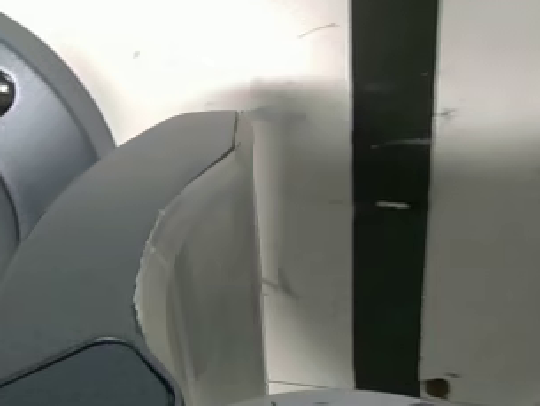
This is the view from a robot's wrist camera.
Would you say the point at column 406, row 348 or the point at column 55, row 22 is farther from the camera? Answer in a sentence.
The point at column 406, row 348 lies farther out.

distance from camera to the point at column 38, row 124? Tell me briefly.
Depth: 17.3 cm.

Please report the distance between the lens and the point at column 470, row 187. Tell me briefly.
About 17.6 cm from the camera.

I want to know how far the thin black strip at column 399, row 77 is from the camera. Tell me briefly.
Estimated at 16.5 cm.

